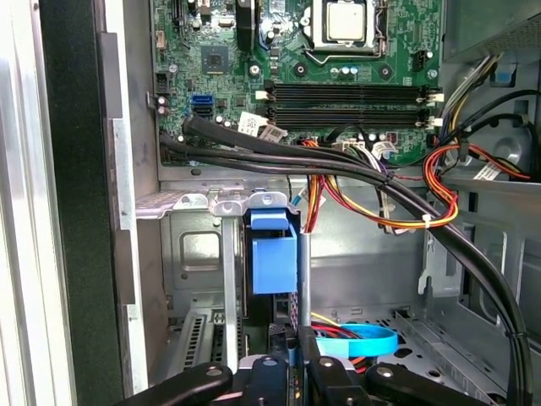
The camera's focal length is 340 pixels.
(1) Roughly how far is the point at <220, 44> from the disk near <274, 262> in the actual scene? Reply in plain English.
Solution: It comes to 20.4 cm.
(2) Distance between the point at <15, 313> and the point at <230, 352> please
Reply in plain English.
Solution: approx 9.2 cm
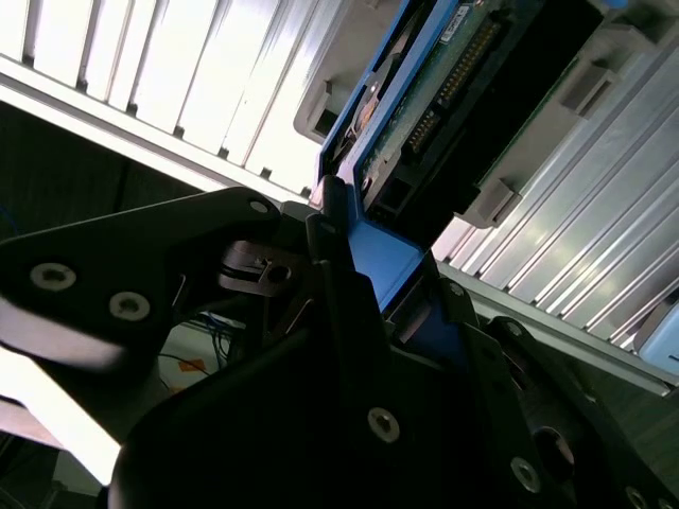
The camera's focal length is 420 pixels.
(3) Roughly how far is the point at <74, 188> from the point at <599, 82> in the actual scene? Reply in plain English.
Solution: It comes to 137.3 cm.
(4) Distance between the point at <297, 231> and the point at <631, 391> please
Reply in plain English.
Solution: approx 217.7 cm
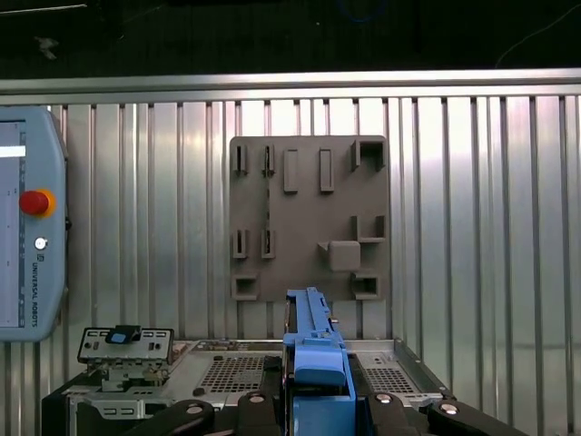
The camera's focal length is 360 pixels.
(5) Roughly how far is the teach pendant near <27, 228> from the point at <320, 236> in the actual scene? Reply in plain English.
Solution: It comes to 36.5 cm.
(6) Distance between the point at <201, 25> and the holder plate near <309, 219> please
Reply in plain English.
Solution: approx 115.8 cm
